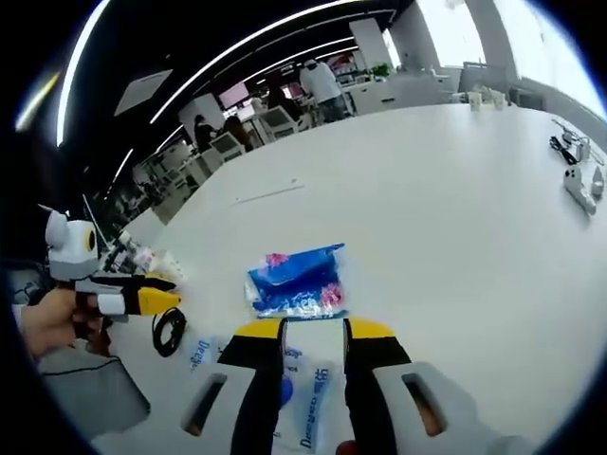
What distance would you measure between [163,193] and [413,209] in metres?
6.335

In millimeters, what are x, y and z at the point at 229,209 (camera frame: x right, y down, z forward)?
(-250, -62, 559)

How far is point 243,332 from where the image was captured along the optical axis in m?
0.080

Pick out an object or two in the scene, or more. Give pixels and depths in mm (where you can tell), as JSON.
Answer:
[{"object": "blue tissue pack", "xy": [296, 282], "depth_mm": 248}, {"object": "coiled black cable", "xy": [169, 332]}, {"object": "white-and-blue wipes packet", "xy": [308, 403]}]

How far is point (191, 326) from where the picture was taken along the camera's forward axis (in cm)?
27.6

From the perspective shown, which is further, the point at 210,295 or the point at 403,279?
the point at 210,295

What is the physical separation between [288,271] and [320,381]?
0.162 meters

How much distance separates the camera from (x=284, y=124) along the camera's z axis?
2452 mm

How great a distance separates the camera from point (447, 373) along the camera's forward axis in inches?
4.69

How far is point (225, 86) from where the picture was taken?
4155 mm

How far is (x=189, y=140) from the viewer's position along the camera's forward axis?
15.234 feet

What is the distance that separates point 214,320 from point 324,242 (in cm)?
22.1

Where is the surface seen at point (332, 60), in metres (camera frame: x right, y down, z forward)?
(0.516, -4.513, 3.835)

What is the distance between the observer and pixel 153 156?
4.317 metres

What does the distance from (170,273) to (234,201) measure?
313 millimetres

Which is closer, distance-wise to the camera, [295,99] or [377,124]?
[377,124]

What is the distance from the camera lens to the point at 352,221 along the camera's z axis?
0.323 metres

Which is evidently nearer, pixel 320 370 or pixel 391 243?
pixel 320 370
